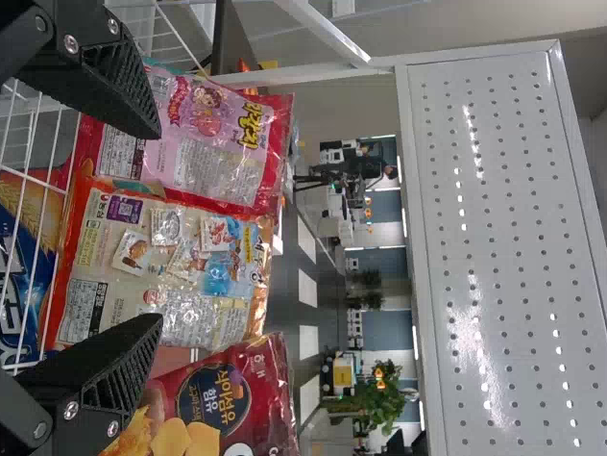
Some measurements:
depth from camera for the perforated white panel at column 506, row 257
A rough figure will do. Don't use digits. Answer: thirty-eight centimetres
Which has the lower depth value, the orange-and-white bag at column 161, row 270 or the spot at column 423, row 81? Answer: the orange-and-white bag at column 161, row 270
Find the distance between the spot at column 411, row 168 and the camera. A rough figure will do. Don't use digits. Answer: forty-two centimetres
